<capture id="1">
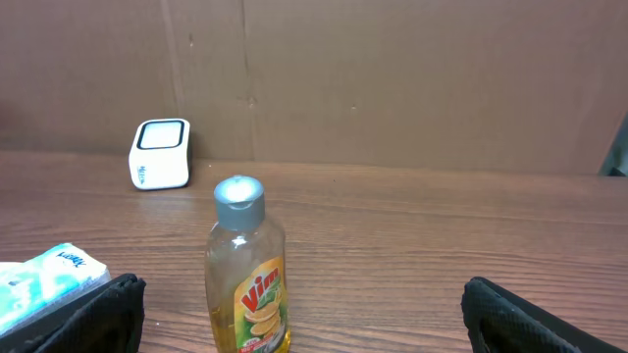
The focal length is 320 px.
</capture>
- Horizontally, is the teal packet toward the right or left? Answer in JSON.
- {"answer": "left"}
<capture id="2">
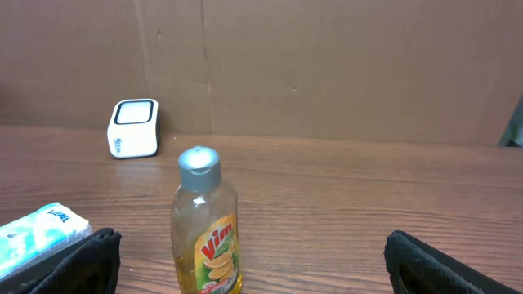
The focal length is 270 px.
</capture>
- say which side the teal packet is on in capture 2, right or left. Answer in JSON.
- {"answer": "left"}
